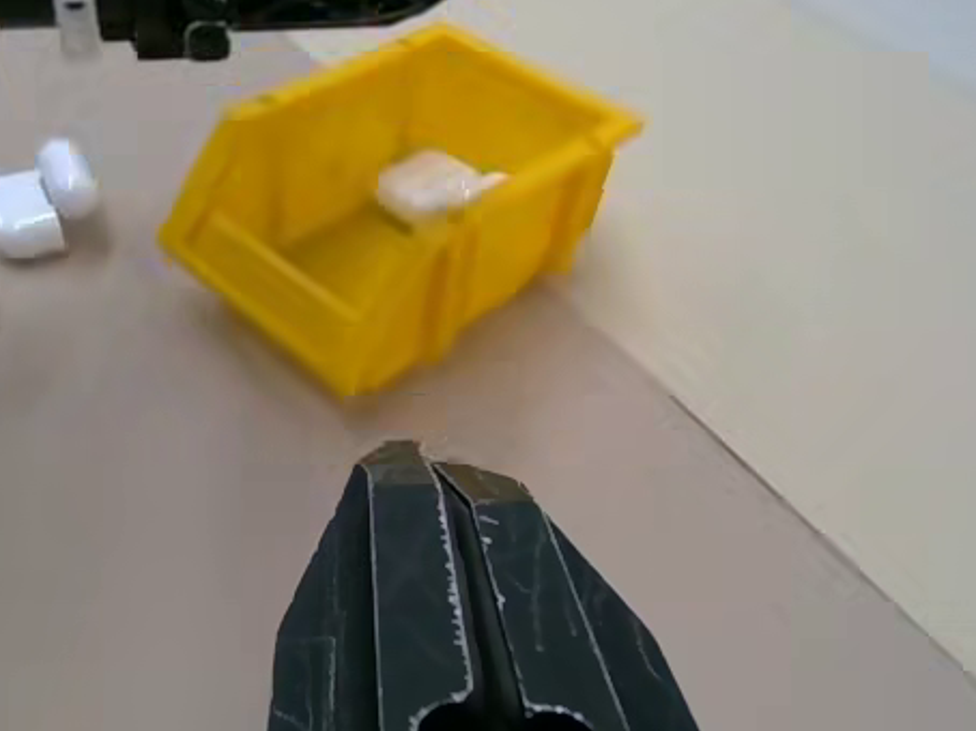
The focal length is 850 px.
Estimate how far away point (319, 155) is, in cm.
37.6
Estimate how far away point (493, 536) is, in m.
0.07
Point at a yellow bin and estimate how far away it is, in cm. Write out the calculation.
Position in the image: (280, 224)
Edges: (223, 118), (531, 277)
Span in the image = √((531 - 223)² + (277 - 118)²) = 347 px
Actual span ≈ 14.4 cm
Depth = focal length × actual span / span in the image = 850 × 14.4 / 347 = 35.3 cm
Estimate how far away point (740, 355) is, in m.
0.38
